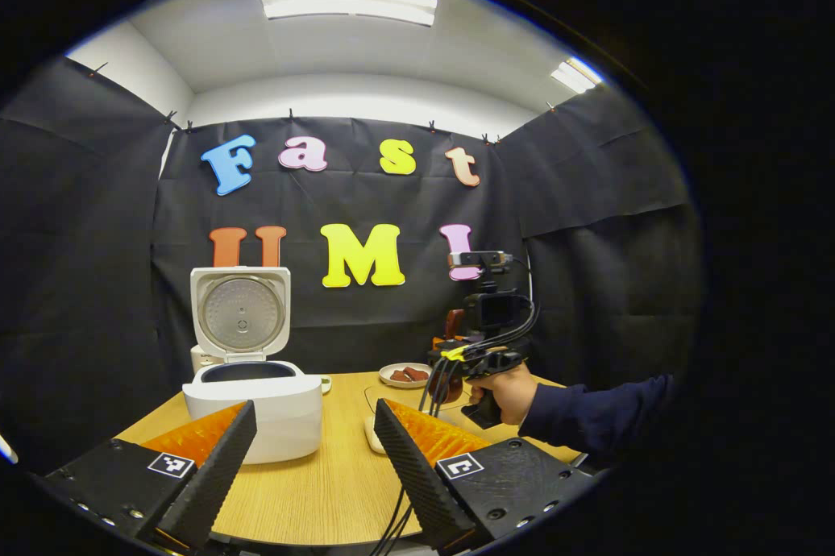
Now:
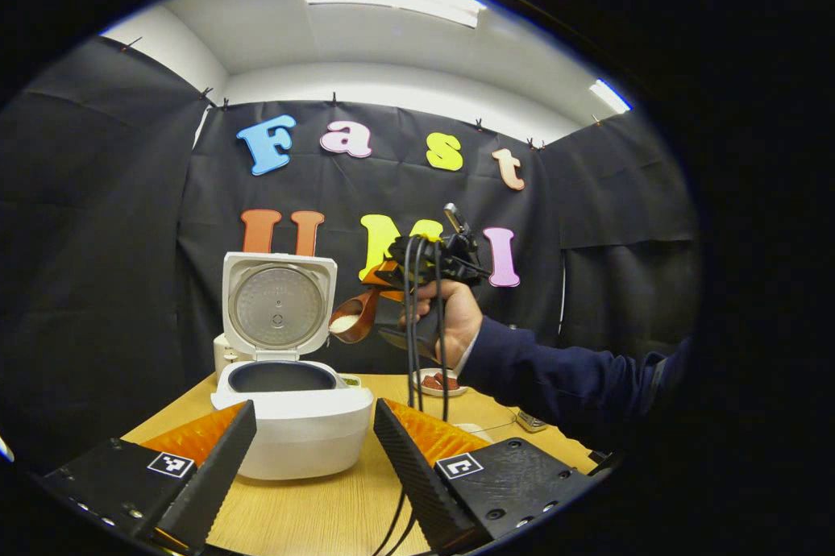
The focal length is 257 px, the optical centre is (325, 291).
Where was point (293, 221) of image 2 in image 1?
[258, 237]
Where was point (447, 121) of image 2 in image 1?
[401, 126]
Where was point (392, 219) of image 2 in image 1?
[349, 227]
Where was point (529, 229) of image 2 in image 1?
[486, 222]
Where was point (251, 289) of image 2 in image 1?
[216, 299]
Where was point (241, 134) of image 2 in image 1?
[205, 157]
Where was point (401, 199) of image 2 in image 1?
[358, 207]
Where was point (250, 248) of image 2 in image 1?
[218, 264]
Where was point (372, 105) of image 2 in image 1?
[327, 118]
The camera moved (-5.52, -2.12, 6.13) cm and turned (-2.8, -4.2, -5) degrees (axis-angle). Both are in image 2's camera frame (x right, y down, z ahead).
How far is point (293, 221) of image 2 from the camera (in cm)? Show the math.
In image 1: (258, 237)
Lens distortion: too large to triangulate
Depth by eye ≈ 92.2 cm
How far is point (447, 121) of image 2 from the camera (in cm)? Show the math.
In image 1: (401, 126)
Lens distortion: too large to triangulate
Depth by eye ≈ 87.2 cm
